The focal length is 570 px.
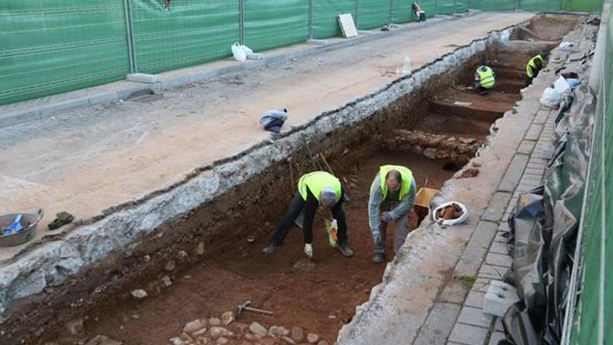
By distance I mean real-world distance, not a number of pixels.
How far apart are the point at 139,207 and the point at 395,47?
12.7 meters

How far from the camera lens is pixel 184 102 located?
32.3 ft

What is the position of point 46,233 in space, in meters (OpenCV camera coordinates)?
(-2.28, 0.53, 5.09)

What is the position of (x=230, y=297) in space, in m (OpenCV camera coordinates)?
(-0.79, 1.30, 5.99)

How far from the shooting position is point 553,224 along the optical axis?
4093 mm

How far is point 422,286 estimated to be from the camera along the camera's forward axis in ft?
14.6

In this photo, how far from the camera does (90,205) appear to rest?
564 cm

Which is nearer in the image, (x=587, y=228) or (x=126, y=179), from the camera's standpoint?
(x=587, y=228)

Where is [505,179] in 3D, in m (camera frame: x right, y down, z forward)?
(2.33, 0.09, 6.60)

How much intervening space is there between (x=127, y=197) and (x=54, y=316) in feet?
4.31

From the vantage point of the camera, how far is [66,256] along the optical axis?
5045mm

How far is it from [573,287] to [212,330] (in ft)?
11.3

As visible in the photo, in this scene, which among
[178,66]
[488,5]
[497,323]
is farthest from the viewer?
[488,5]

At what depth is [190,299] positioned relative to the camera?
19.3 feet

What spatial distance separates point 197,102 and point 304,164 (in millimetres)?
2547

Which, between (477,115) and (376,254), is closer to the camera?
(376,254)

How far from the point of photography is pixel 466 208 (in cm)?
574

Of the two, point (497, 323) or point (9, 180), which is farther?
point (9, 180)

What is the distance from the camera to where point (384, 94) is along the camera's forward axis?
11.0 meters

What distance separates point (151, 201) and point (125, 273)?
2.48 feet

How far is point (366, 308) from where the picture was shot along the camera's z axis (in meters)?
4.22

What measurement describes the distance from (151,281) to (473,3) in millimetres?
30036

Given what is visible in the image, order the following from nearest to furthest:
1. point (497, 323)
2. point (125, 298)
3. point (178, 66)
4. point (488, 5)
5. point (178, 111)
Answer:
1. point (497, 323)
2. point (125, 298)
3. point (178, 111)
4. point (178, 66)
5. point (488, 5)
